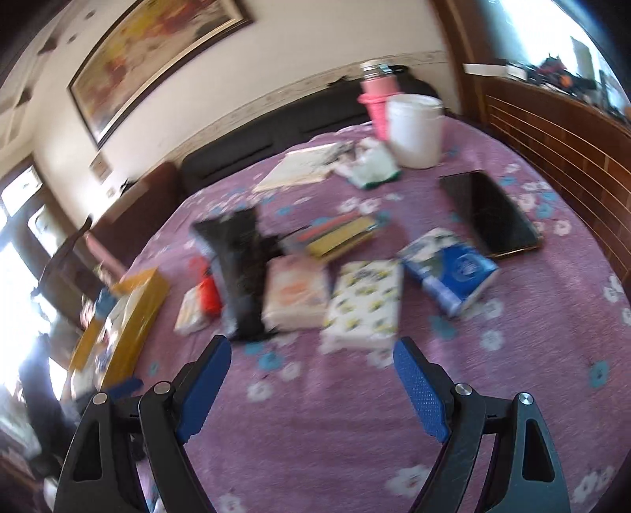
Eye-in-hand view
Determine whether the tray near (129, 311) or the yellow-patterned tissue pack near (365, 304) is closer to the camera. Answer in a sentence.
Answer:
Between the tray near (129, 311) and the yellow-patterned tissue pack near (365, 304), the one that comes first in depth is the yellow-patterned tissue pack.
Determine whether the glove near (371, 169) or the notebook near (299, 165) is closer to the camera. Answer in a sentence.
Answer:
Between the glove near (371, 169) and the notebook near (299, 165), the one that comes first in depth is the glove.
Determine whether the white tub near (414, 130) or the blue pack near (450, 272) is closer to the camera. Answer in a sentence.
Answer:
Between the white tub near (414, 130) and the blue pack near (450, 272), the one that comes first in depth is the blue pack.
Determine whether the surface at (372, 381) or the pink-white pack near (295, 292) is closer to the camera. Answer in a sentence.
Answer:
Between the surface at (372, 381) and the pink-white pack near (295, 292), the one that comes first in depth is the surface at (372, 381).
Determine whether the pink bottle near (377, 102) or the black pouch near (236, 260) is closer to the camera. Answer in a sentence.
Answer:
Between the pink bottle near (377, 102) and the black pouch near (236, 260), the one that comes first in depth is the black pouch.
